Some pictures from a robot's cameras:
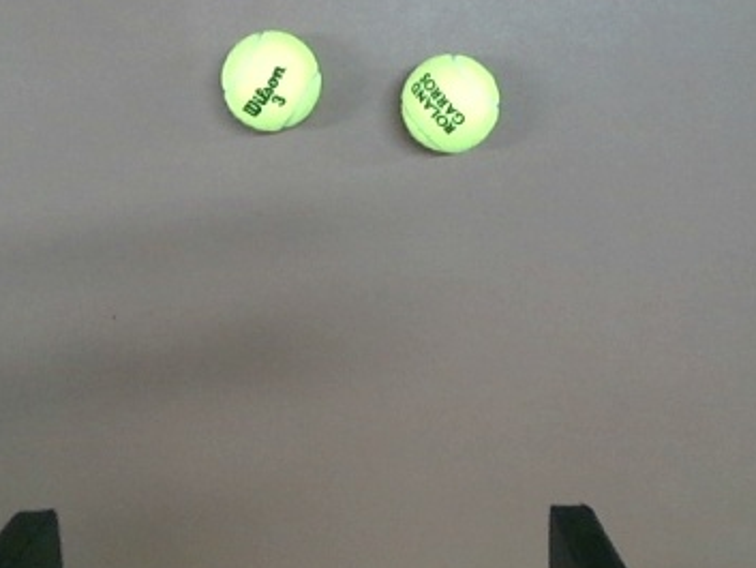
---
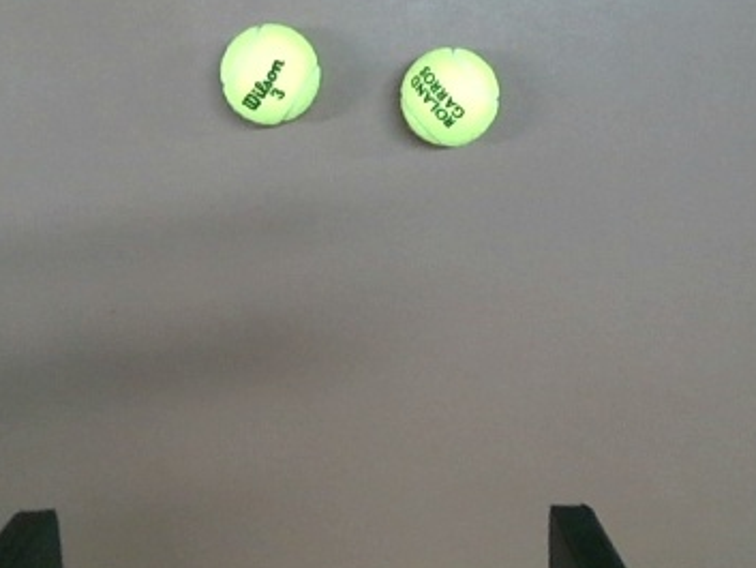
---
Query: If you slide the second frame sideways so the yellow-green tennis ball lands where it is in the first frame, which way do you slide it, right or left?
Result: left
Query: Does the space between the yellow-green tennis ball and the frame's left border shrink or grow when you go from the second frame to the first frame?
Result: shrink
